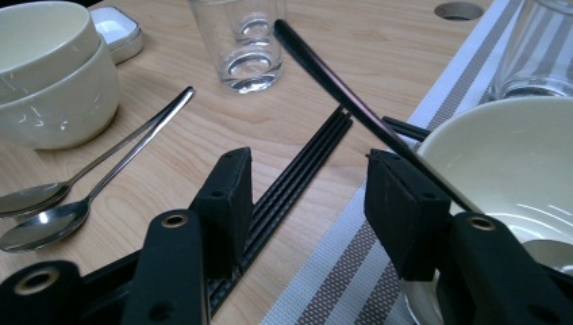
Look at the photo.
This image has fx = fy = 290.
From the viewpoint of this photo, the surface at x=452, y=309 is 6.4 centimeters away.
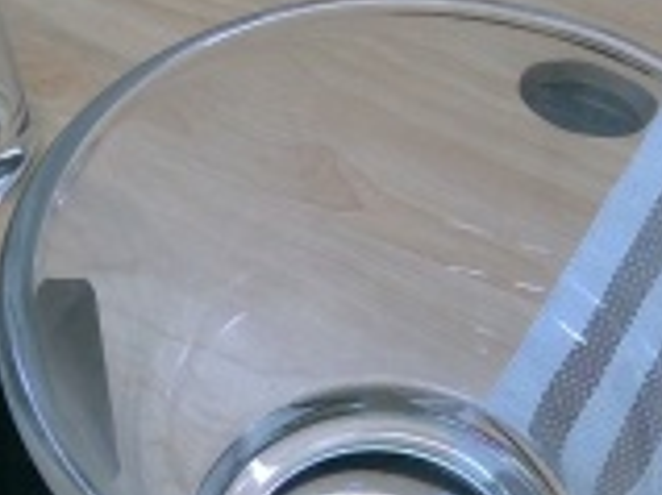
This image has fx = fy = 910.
From the viewpoint of this photo, the surface at x=10, y=185 is 29.9 centimeters away.
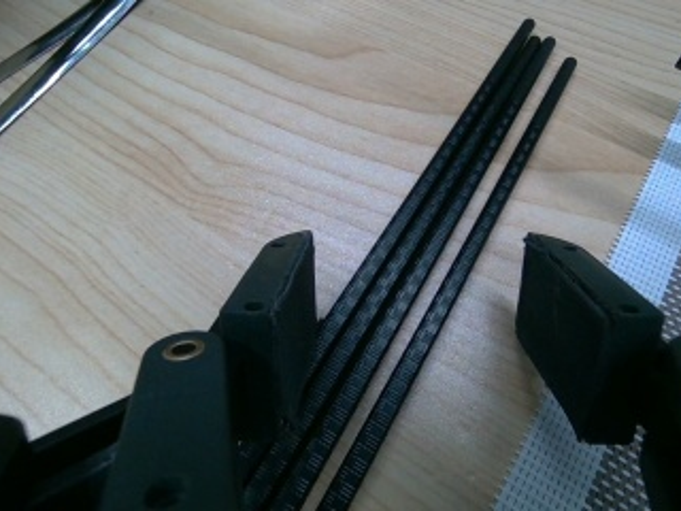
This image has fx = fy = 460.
From the viewpoint of this photo, the surface at x=54, y=143 is 14.3 centimeters away.
